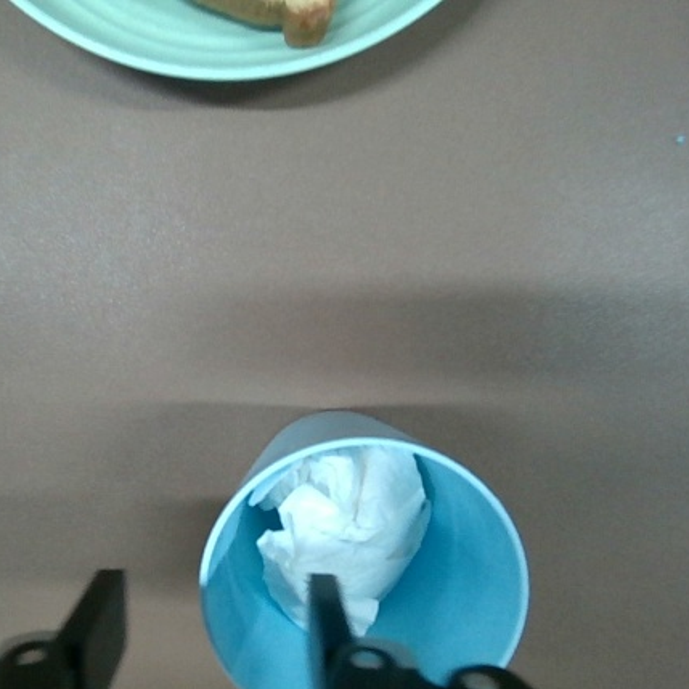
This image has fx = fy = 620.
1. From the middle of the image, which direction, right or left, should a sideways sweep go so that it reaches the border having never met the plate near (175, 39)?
Right
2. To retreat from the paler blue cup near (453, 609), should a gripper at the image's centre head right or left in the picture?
Left
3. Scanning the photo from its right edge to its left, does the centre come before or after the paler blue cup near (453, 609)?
After
